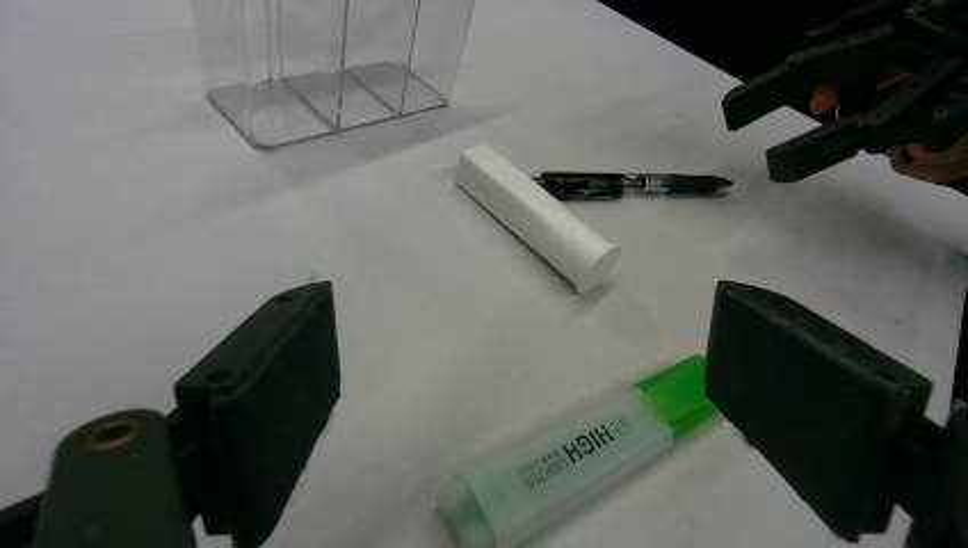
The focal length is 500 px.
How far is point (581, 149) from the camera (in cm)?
31.7
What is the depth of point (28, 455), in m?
0.13
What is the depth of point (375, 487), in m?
0.14
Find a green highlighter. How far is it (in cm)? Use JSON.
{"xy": [583, 450], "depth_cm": 15.5}
